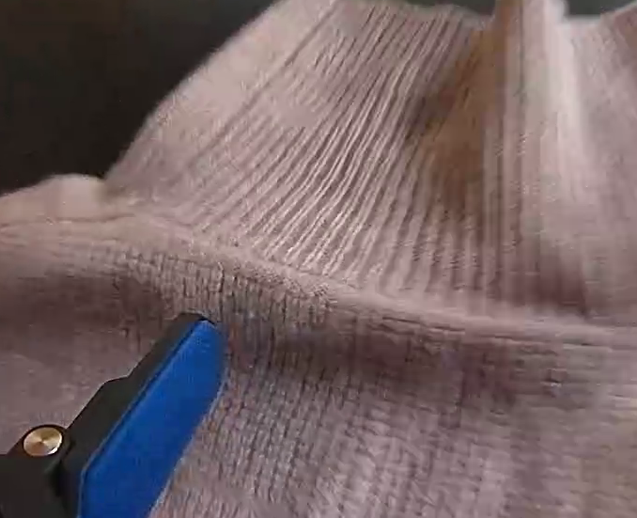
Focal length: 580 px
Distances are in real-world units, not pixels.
- the spot at pixel (520, 259) ↔ the spot at pixel (572, 429) distance: 4.1 centimetres.
- the spot at pixel (71, 132) z-depth: 21.5 centimetres.
- the spot at pixel (629, 133) / the spot at pixel (617, 166) distance: 1.1 centimetres.
- sensor-to-spot at pixel (438, 204) distance: 13.7 centimetres.
- the spot at pixel (520, 259) camera range: 12.6 centimetres.
- the spot at pixel (617, 166) depth from viewpoint: 12.5 centimetres.
